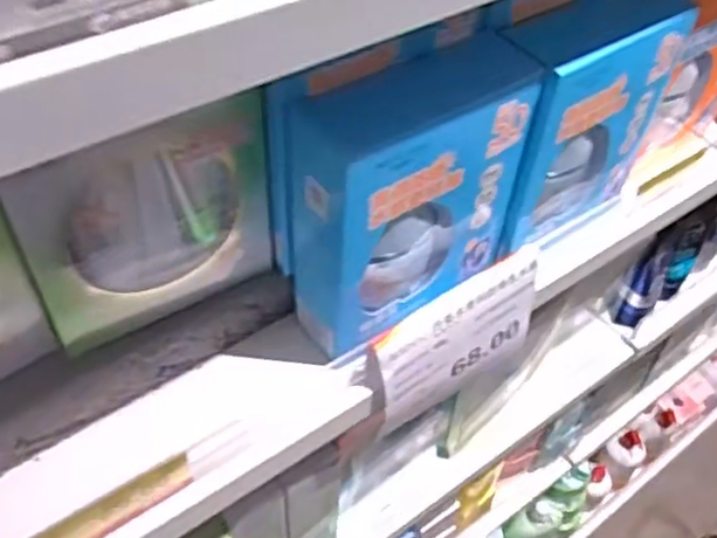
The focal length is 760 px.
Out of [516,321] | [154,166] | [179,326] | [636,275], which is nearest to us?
[154,166]

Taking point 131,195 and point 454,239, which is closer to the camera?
point 131,195

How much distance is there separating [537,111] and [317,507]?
0.388 meters

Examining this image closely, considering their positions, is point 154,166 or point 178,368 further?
point 178,368

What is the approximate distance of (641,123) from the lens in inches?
21.93

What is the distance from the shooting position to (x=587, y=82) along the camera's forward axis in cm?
46.3

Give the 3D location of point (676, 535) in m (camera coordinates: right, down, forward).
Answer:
(0.713, 0.597, 1.670)

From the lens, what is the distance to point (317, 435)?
0.511 m

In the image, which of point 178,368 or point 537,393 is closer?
point 178,368

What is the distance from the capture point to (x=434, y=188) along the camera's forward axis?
444mm

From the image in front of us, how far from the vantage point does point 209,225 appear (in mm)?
460

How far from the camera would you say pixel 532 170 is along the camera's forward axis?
50.2 centimetres

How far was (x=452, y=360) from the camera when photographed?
543 millimetres

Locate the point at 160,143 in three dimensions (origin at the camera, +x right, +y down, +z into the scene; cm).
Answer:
(-10.2, -6.5, 40.1)

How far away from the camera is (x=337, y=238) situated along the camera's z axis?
42.7 cm

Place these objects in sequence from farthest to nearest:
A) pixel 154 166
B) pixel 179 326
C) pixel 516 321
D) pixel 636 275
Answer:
pixel 636 275 > pixel 516 321 > pixel 179 326 > pixel 154 166

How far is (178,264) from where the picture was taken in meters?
0.468

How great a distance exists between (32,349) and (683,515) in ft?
5.373

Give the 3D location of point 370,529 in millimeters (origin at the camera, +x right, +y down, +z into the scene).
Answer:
(13, 283, 830)

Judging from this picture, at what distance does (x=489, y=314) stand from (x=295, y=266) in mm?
143

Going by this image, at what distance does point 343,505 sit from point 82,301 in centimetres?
35.5

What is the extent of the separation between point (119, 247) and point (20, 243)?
0.186ft

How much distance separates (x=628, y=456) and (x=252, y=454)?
43.99 inches
